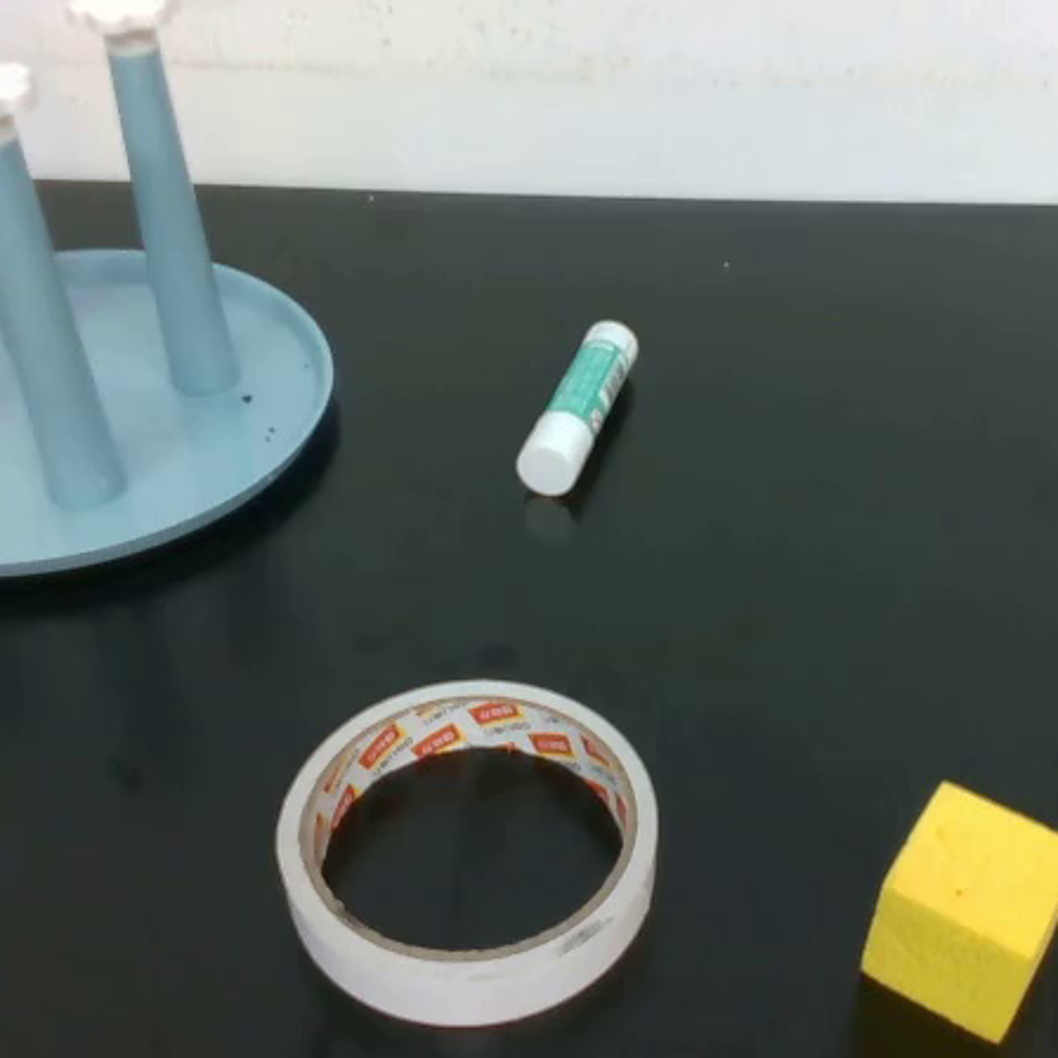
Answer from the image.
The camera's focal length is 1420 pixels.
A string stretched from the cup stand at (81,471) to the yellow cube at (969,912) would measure 30.9 centimeters.
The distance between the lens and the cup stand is 46.4 centimeters.
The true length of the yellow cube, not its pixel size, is 5.0 centimeters.
